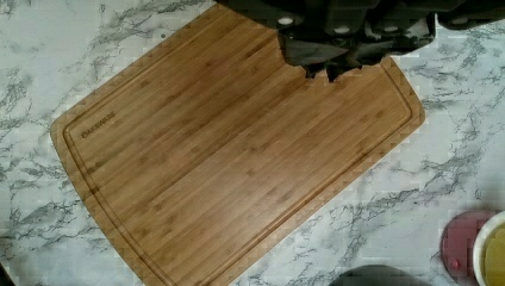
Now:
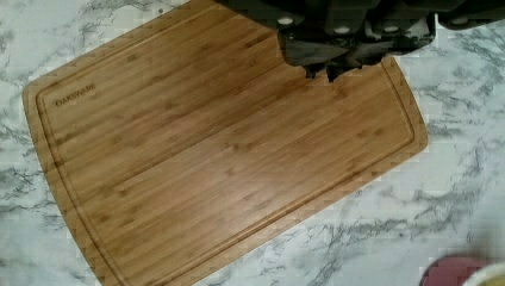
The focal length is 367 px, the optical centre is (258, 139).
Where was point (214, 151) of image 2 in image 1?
[234, 156]
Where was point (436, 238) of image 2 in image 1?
[447, 201]
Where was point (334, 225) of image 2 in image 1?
[353, 205]
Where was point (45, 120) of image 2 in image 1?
[75, 153]
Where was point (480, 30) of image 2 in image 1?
hidden
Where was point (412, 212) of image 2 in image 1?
[422, 181]
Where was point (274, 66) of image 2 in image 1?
[275, 70]
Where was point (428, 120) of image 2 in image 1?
[422, 97]
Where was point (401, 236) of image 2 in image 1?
[416, 204]
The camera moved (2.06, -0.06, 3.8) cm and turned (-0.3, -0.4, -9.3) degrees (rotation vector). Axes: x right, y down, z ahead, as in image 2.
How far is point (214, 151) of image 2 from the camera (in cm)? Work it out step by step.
Same point in image 1: (234, 156)
Lens distortion: small
Without the rotation = (234, 156) rotated by (0.3, 0.4, 9.3) degrees = (234, 150)
Parallax in x = 234 - 214 = 20 px
Pixels from centre = 234 - 258 = -24 px
Depth = (focal length * move right - pixels from centre * move ahead) / parallax = (367 * 2.06 - (-24) * 3.8) / 20 = (756.02 - (-91.2)) / 20 = 847.22 / 20 = 42.4 cm
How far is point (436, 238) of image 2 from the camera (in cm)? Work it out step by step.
Same point in image 1: (447, 201)
Lens distortion: small
Without the rotation = (447, 201) rotated by (0.3, 0.4, 9.3) degrees = (438, 229)
Parallax in y = 229 - 238 = -9 px, too small to triangulate
Depth ≈ 43.1 cm
